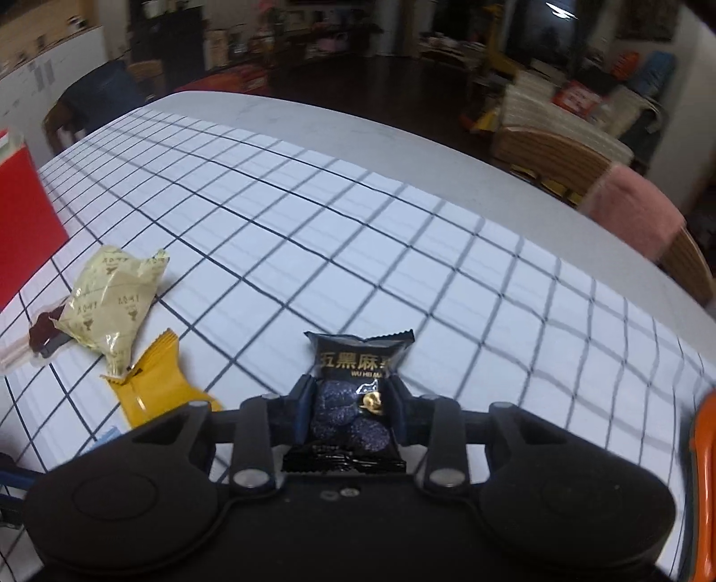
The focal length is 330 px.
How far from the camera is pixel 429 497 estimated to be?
0.052 metres

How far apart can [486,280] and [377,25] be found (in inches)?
181.93

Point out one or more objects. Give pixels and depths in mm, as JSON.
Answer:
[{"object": "black foil snack packet", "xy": [354, 399], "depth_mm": 128}]

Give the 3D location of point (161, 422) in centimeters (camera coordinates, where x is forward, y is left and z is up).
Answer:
(7.3, 5.0, -3.1)

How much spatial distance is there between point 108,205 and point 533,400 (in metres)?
0.392

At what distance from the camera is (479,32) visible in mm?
2914

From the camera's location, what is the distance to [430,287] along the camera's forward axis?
219mm

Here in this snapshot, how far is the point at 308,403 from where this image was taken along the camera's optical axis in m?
0.117

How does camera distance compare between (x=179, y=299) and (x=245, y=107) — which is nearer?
(x=179, y=299)

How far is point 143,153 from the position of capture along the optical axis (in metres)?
0.319

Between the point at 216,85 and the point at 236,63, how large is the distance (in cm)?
56.9

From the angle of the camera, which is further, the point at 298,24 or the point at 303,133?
the point at 298,24

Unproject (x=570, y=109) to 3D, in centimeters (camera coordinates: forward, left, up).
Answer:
(145.4, -135.3, 120.4)

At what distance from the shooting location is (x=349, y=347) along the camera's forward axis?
14.3cm

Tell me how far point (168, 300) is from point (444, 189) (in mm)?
252

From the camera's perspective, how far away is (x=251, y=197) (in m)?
0.265

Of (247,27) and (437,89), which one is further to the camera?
(437,89)

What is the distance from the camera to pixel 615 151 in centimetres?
106.7
